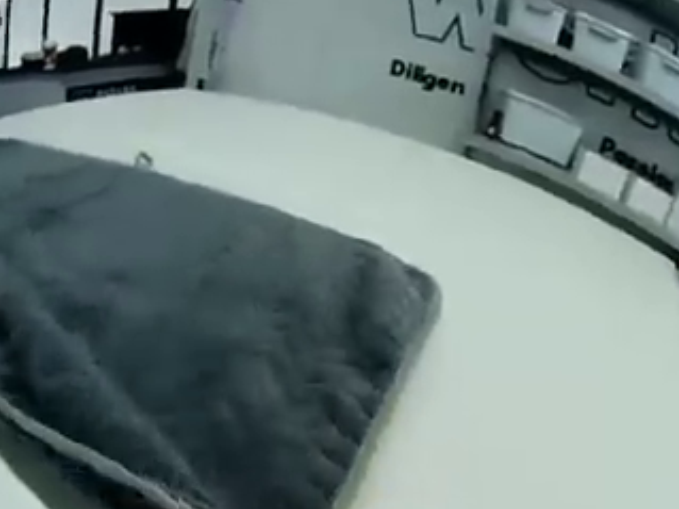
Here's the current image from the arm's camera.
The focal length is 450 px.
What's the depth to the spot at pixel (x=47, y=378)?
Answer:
The z-distance from the camera to the spot at pixel (x=47, y=378) is 6.7 inches.
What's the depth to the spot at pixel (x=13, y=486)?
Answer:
The z-distance from the camera to the spot at pixel (x=13, y=486) is 4.9 inches.
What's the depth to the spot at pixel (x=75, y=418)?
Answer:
The z-distance from the camera to the spot at pixel (x=75, y=418) is 6.1 inches.
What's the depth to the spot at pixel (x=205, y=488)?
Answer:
The z-distance from the camera to the spot at pixel (x=205, y=488) is 5.8 inches.
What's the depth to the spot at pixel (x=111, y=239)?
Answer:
The z-distance from the camera to the spot at pixel (x=111, y=239) is 12.2 inches.
